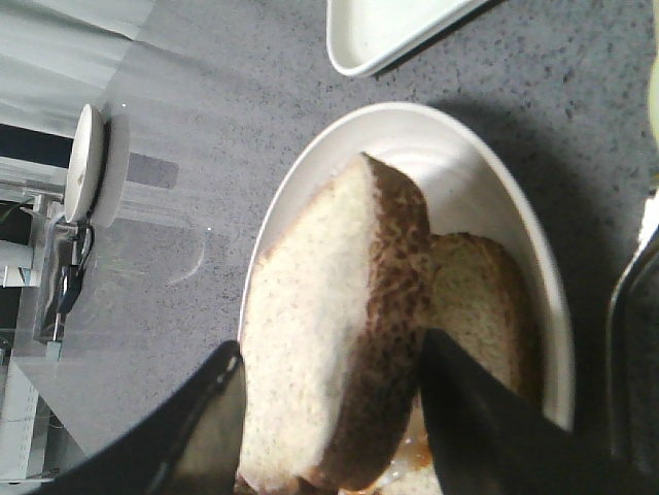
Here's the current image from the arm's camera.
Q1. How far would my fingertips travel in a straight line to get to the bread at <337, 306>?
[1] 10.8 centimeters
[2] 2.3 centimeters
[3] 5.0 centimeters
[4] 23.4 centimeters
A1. [2]

